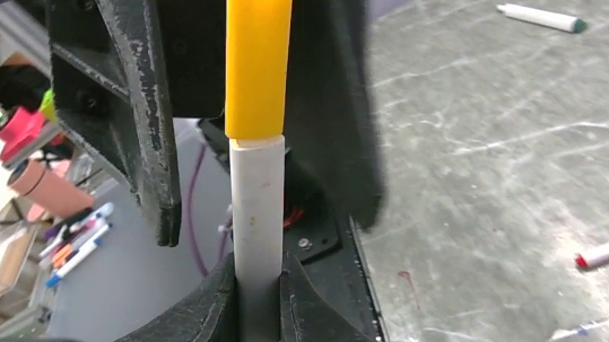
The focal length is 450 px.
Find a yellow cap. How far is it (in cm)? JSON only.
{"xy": [259, 1], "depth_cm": 7.8}
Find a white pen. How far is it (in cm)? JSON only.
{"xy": [559, 22], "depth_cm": 44.1}
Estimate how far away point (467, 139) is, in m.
0.438
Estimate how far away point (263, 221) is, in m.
0.109
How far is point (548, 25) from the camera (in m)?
0.455
